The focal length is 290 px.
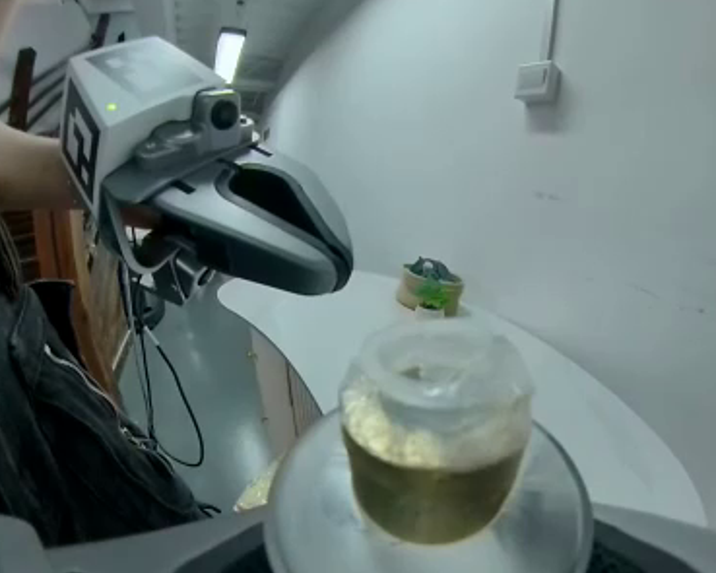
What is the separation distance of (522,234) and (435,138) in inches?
19.08

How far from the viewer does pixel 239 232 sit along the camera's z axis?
0.470 ft

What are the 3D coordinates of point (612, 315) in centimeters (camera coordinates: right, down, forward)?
(49.3, 3.3, 44.2)

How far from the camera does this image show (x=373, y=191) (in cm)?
132.9

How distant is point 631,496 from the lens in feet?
0.586

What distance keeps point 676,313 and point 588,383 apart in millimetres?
211

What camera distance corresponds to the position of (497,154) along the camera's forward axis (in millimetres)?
713

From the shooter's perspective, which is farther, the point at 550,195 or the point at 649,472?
the point at 550,195

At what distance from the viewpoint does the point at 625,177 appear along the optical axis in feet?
1.383

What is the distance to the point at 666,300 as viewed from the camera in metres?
0.347

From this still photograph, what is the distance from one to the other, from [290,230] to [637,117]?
0.674 meters

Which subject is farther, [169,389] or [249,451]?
[169,389]

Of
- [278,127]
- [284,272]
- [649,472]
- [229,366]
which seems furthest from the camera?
[278,127]

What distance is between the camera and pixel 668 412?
31.3 centimetres

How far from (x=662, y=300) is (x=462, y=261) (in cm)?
54.1

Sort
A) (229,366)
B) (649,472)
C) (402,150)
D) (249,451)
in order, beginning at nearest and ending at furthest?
1. (649,472)
2. (402,150)
3. (249,451)
4. (229,366)

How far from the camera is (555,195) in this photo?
0.566 m

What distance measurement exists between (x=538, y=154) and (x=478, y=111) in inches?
10.34

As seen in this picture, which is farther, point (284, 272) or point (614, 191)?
point (614, 191)

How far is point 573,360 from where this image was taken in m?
0.511

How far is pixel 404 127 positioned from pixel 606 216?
845 mm

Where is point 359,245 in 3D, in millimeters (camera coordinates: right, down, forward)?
(7, -200, 1473)

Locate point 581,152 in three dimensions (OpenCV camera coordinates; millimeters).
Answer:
(447, -314, 506)
